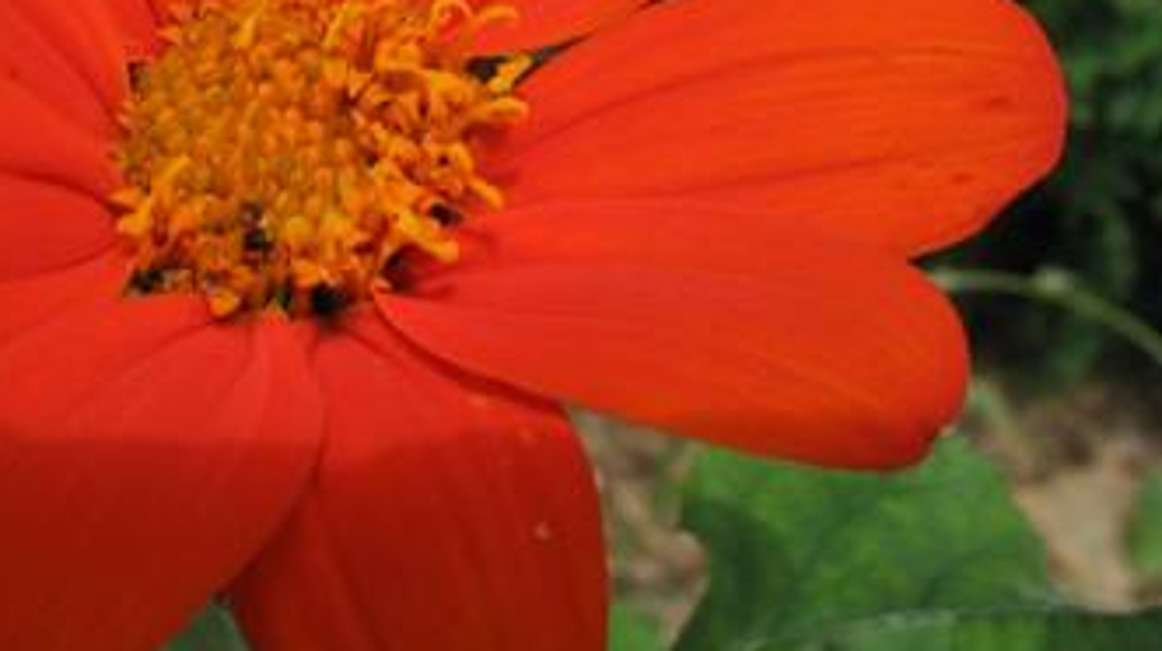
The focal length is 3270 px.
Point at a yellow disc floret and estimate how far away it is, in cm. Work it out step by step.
Pixel: (309, 134)
Endpoints: (134, 246), (509, 12)
Size in the image = sqrt((509 - 134)**2 + (246 - 12)**2) = 442 px
Physical size ~ 2.2 cm
Depth = focal length * physical size / size in the image = 3270 * 2.2 / 442 = 16.3 cm
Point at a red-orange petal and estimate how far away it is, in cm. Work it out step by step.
Pixel: (701, 327)
Endpoints: (379, 299), (967, 376)
Size in the image = sqrt((967 - 379)**2 + (376 - 299)**2) = 593 px
Physical size ~ 2.6 cm
Depth = focal length * physical size / size in the image = 3270 * 2.6 / 593 = 14.3 cm
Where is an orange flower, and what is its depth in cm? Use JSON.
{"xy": [292, 183], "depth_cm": 16.2}
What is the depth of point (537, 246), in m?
0.15
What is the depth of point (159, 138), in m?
0.16
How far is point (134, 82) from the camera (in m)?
0.17
